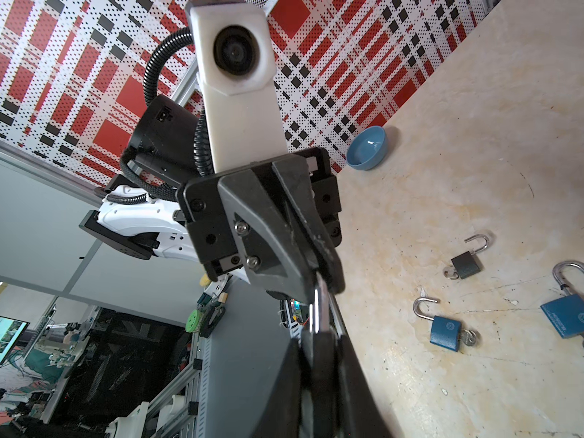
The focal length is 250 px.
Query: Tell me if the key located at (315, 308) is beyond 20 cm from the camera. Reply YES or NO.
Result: NO
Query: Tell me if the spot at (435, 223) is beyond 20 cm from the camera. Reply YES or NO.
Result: YES
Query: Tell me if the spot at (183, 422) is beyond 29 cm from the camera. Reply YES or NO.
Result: YES
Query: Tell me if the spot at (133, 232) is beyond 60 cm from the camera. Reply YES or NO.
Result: NO
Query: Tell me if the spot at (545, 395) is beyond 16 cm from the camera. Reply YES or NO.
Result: YES
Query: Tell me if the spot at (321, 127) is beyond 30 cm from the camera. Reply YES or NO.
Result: YES
